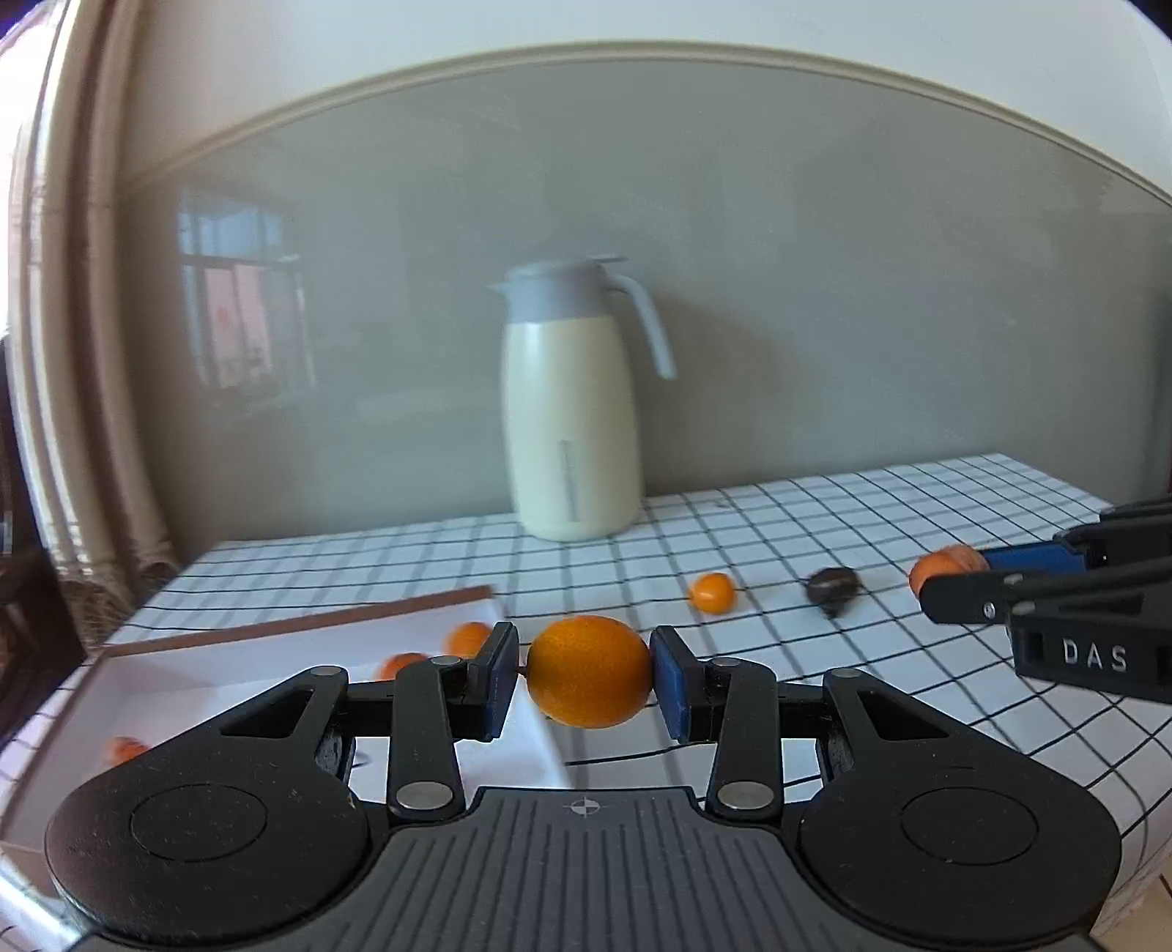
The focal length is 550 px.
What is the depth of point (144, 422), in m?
0.589
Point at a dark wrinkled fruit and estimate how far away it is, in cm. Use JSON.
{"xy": [832, 589], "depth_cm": 36.3}
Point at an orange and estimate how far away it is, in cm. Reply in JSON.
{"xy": [587, 669], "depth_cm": 13.1}
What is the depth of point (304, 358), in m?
0.590
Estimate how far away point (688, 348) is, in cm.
61.3
